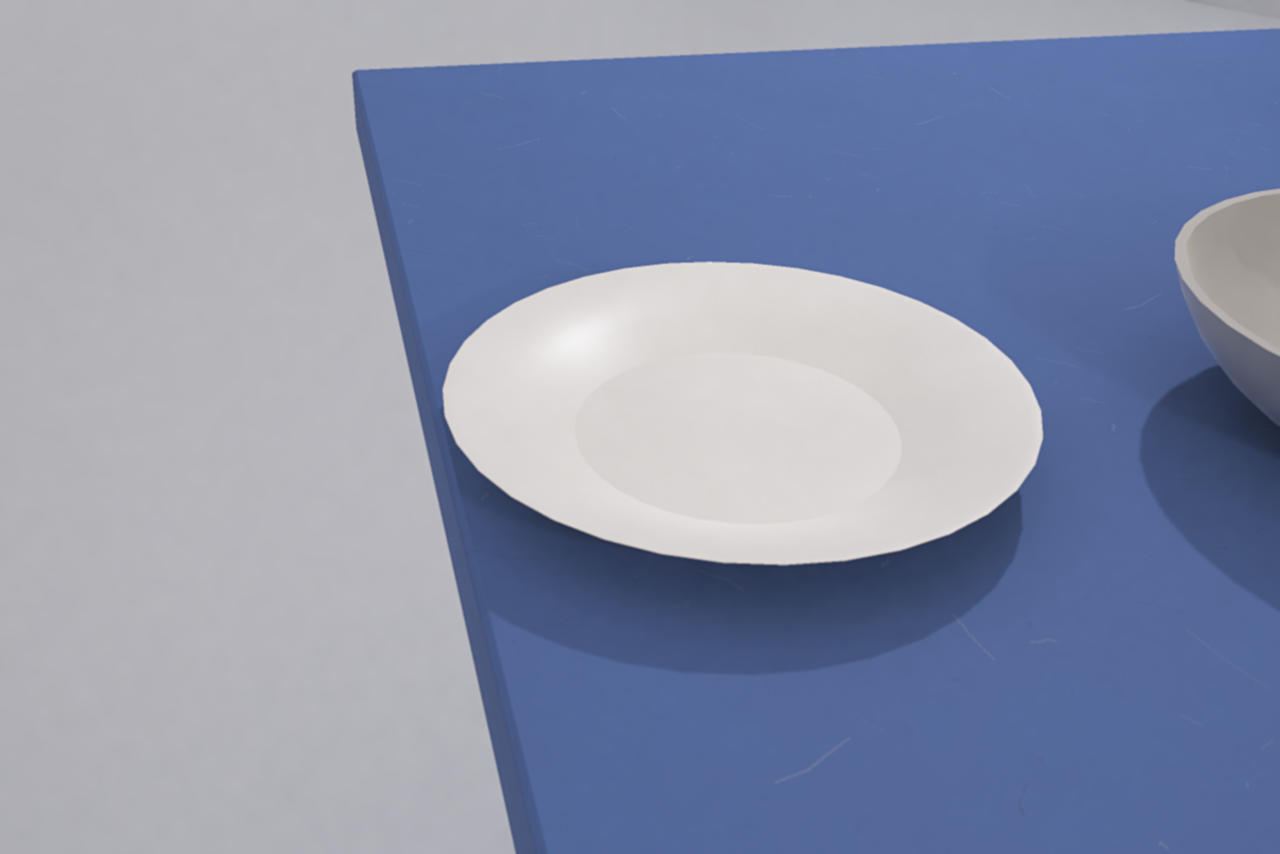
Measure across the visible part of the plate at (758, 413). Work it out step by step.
Actual size ≈ 15.1 cm
Edge pixels: (444, 402), (1041, 424)
Size in pixels = √((1041 − 444)² + (424 − 402)²) = 597 px
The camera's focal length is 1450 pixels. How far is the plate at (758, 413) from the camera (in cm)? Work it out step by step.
Depth = focal length × actual size / size in pixels = 1450 × 15.1 / 597 = 36.7 cm
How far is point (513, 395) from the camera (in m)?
0.382
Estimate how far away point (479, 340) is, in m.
0.397
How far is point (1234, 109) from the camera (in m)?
0.638
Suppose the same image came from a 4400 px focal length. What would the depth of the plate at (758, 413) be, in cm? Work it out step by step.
Depth = focal length × actual size / size in pixels = 4400 × 15.1 / 597 = 111.3 cm
